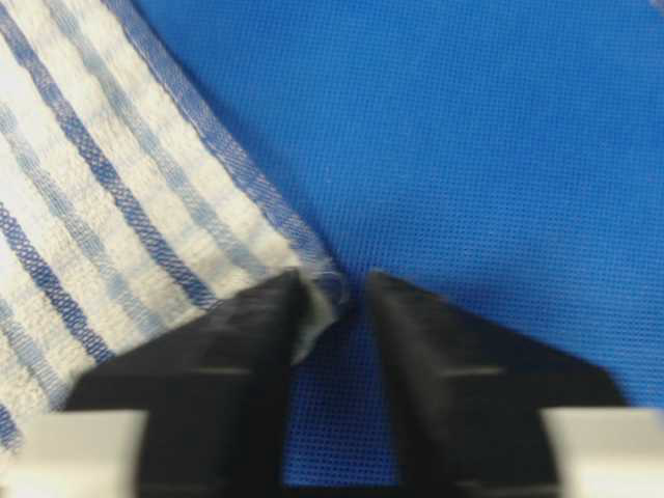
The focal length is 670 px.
(1) depth of the point at 55,356
Solution: 15.9cm
(2) What is the depth value of the point at 654,266?
Solution: 17.1cm
(3) What is the depth value of the point at 226,291?
Solution: 16.4cm
(4) Distance of the point at 123,363 from the lens?
Solution: 9.1cm
(5) Depth to the point at 660,139, please.
Solution: 18.0cm
(6) How far is the point at 365,136 from me, looking through this camera?
Solution: 17.8cm
